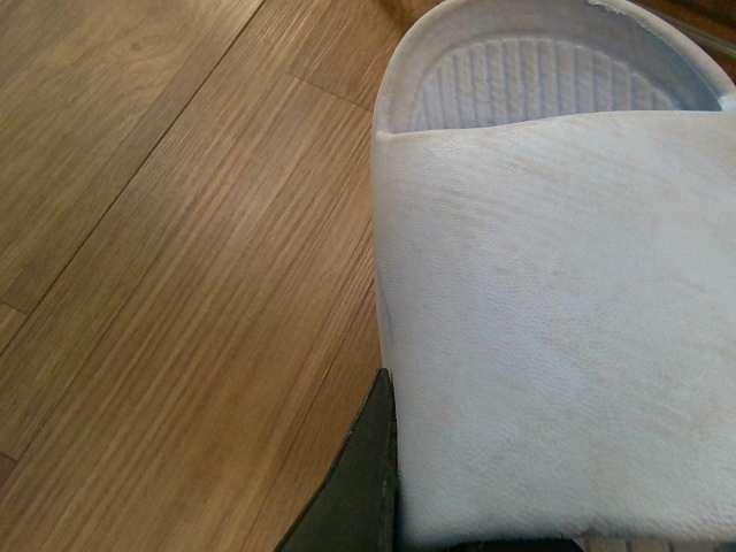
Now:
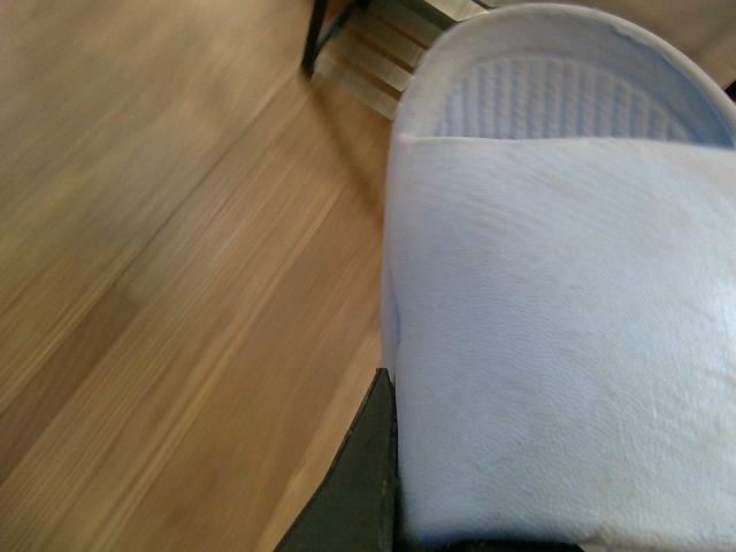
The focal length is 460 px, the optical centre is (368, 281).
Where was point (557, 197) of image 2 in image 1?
moved
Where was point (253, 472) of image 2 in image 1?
out of view
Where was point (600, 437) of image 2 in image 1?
moved
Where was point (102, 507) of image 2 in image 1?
out of view
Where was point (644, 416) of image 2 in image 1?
moved
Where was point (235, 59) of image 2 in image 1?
out of view
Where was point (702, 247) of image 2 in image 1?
moved
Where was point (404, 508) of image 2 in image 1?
on the gripper
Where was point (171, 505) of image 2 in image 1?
out of view
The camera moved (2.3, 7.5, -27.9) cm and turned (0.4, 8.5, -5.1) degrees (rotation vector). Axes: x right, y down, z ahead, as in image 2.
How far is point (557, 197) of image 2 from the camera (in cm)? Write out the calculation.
Match in image 1: it moved, so can't triangulate
Estimated depth ~ 7.7 cm
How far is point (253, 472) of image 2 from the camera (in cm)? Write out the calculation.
Match in image 1: out of view, so can't triangulate
Estimated depth ~ 41.2 cm
